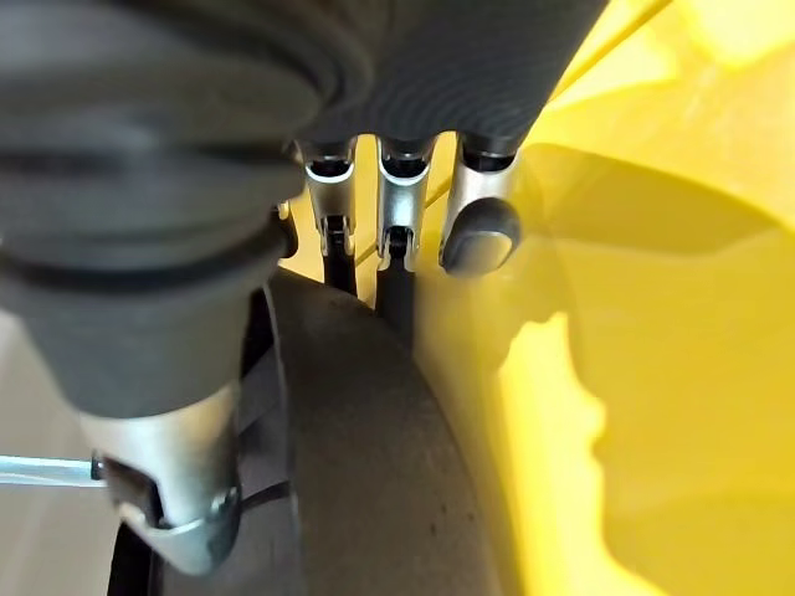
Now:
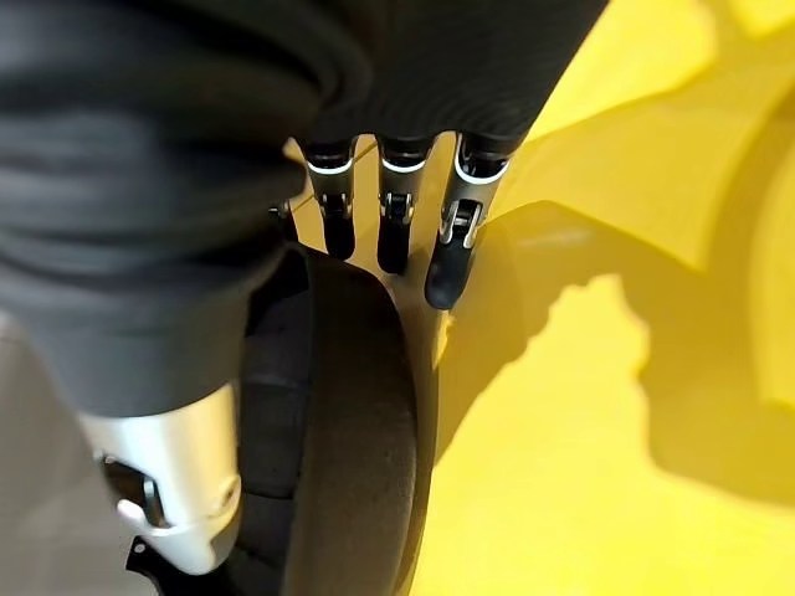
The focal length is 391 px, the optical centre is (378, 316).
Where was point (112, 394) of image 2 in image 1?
on the gripper
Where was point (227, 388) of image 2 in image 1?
on the gripper
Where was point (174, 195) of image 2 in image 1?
on the gripper
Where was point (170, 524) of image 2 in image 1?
on the gripper
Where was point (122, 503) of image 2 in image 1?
on the gripper
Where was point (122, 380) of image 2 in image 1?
on the gripper
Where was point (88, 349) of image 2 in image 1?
on the gripper
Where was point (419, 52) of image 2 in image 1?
on the gripper
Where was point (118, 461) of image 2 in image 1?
on the gripper
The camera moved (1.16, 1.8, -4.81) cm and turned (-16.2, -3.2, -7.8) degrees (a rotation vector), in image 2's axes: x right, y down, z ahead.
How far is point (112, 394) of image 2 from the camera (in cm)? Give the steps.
In image 1: it moves with the camera, so can't triangulate
Estimated depth ≈ 5.8 cm
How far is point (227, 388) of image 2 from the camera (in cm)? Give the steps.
In image 1: it moves with the camera, so can't triangulate
Estimated depth ≈ 6.9 cm
